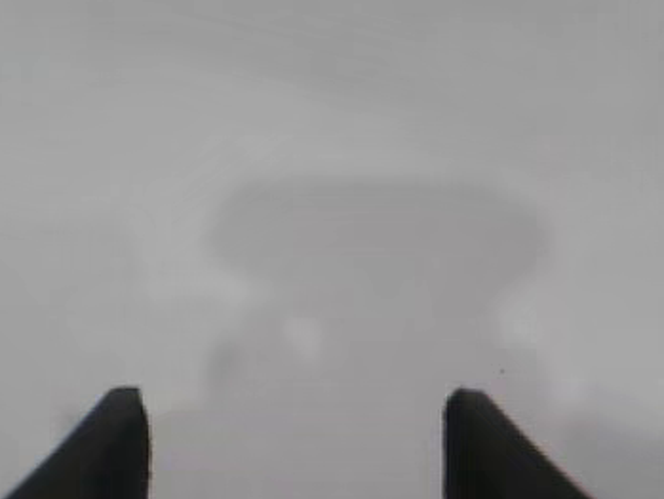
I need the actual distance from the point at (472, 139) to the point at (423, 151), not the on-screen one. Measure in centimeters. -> ~1.5 centimeters
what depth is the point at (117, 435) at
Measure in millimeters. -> ~106 millimeters
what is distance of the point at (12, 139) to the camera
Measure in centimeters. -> ~29.4 centimeters
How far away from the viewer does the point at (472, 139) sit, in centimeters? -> ~28.5 centimeters
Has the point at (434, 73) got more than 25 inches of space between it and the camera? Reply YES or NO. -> NO
